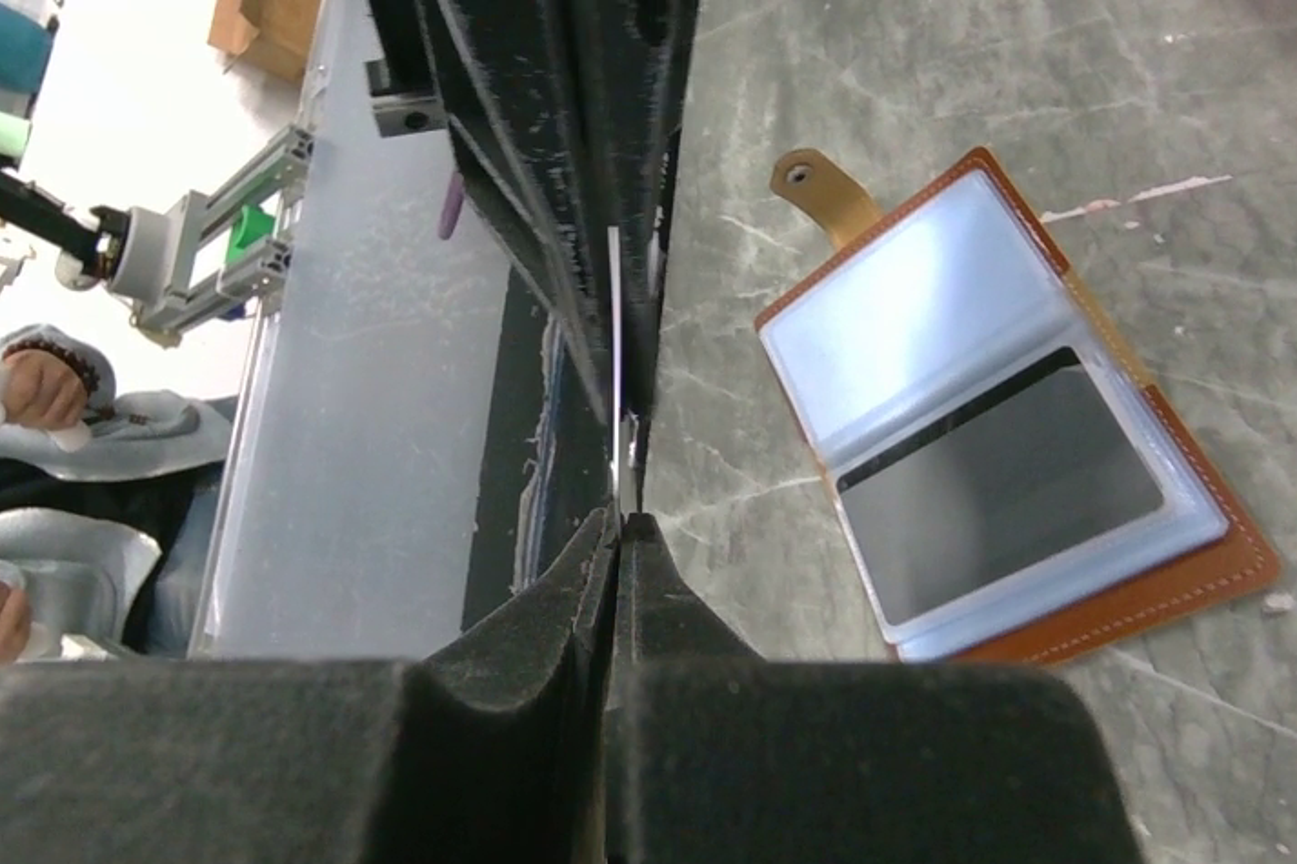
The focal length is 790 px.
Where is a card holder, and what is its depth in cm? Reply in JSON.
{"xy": [1046, 522], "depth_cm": 22.1}
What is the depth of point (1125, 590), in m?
0.207
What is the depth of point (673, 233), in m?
0.375
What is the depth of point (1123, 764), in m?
0.206
